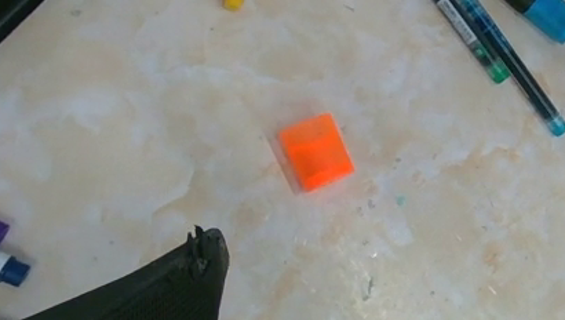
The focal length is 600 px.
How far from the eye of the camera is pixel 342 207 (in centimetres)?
28.7

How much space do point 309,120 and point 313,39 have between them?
51 millimetres

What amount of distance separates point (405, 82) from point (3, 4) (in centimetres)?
18.3

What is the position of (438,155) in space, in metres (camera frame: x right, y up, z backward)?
(0.083, 0.003, -0.309)

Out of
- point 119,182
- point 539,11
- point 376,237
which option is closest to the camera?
point 119,182

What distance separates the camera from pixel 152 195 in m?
0.267

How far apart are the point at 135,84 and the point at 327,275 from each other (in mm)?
119

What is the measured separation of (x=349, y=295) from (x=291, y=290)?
28 millimetres

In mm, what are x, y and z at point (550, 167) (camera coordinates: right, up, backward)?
(156, -4, -327)

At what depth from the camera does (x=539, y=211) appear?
1.043 ft

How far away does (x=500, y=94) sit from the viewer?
33.0 cm

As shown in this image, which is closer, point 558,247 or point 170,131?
point 170,131

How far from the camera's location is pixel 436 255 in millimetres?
294

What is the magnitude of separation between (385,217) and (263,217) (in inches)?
2.38

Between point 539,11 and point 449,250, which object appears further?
point 539,11

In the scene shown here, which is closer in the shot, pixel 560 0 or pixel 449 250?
pixel 449 250

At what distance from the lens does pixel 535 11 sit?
338mm

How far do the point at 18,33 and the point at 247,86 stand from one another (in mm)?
94

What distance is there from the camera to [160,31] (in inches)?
11.26

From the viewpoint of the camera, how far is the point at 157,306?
0.114m

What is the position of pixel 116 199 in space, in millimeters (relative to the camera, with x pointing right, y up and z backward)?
(-66, -16, -263)

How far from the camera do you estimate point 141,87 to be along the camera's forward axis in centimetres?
27.7

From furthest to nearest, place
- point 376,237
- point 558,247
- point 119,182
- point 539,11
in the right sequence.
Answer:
point 539,11 → point 558,247 → point 376,237 → point 119,182
